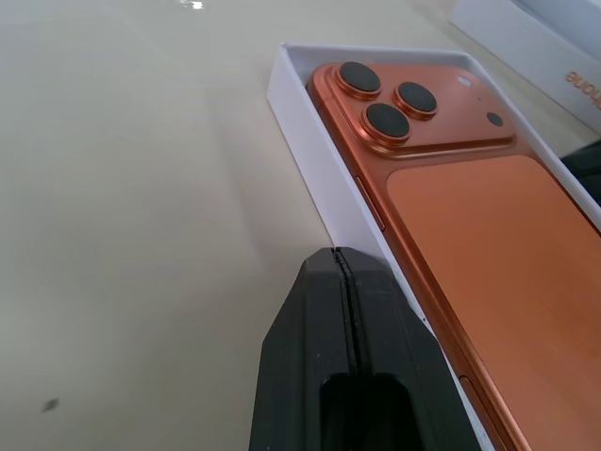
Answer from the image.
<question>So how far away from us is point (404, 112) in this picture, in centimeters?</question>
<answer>Around 12.2cm.</answer>
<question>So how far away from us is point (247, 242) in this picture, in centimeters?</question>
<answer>Around 10.4cm.</answer>
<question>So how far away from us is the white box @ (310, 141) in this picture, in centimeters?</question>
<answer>Around 11.2cm.</answer>
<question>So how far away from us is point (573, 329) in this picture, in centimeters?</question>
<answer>Around 9.5cm.</answer>
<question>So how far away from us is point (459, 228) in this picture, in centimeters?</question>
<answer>Around 10.1cm.</answer>
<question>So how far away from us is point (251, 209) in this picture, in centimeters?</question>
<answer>Around 11.1cm.</answer>
